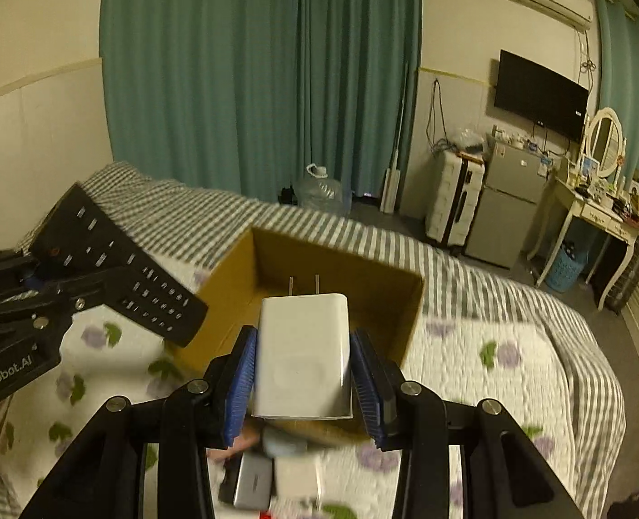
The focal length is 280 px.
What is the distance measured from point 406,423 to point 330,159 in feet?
7.715

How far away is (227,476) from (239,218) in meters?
0.476

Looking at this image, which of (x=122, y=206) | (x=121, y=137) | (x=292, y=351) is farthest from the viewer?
(x=121, y=137)

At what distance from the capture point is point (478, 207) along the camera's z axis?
1.545 metres

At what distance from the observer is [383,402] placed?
0.070 m

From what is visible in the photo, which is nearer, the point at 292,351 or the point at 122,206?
the point at 292,351

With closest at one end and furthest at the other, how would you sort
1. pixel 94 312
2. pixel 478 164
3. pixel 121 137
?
pixel 94 312 < pixel 121 137 < pixel 478 164

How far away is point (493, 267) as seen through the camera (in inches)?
66.03

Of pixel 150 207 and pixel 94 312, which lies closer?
pixel 94 312

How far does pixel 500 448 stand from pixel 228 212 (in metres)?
0.614

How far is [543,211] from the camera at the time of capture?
1.553 meters

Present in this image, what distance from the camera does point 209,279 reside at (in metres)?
0.289

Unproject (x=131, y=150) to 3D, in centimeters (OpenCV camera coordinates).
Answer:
(-78.1, -46.3, 91.6)

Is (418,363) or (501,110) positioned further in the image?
(501,110)

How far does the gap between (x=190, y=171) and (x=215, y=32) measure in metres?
0.770

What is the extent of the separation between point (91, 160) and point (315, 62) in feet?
5.914

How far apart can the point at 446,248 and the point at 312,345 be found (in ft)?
6.162

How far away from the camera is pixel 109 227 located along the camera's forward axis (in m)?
0.114

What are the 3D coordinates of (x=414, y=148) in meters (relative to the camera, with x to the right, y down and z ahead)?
(0.716, -0.824, 1.904)

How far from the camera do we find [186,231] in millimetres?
517

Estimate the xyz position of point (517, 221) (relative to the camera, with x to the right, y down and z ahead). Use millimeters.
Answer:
(1284, -245, 1471)

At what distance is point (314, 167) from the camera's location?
1.669 metres

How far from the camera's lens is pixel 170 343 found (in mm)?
240
